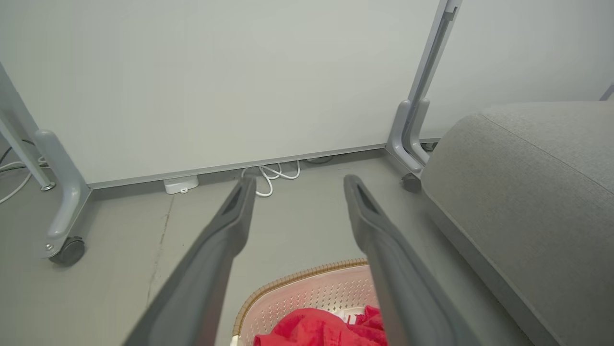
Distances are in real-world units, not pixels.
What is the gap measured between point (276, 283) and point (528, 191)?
431mm

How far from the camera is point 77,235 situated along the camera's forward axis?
1.824ft

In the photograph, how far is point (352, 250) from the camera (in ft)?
1.910

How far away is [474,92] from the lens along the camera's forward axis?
81.9 cm

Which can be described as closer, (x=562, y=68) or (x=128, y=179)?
(x=128, y=179)

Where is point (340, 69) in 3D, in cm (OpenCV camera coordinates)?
(8.7, -25.7, 61.8)

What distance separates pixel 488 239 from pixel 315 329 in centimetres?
36.7

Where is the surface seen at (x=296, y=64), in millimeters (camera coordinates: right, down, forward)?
(-27, -251, 575)

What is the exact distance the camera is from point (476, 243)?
466 mm

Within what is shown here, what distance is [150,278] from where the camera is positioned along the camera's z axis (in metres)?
0.493

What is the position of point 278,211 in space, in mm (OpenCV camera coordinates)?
(-82, 129, 666)

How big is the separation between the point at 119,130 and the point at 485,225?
821 millimetres

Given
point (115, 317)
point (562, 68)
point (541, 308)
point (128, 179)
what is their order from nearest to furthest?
point (541, 308) < point (115, 317) < point (128, 179) < point (562, 68)

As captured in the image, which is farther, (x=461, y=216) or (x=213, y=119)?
(x=213, y=119)

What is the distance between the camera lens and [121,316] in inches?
16.95

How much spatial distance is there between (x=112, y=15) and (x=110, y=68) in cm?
10.3

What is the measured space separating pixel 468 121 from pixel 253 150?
54.6 cm

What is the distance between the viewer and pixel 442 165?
539 mm

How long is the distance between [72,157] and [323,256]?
652 millimetres

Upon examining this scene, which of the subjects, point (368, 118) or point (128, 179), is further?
point (368, 118)

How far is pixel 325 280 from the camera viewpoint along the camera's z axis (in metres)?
0.383

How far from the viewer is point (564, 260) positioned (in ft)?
1.059

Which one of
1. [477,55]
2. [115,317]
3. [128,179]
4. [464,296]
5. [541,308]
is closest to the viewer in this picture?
[541,308]
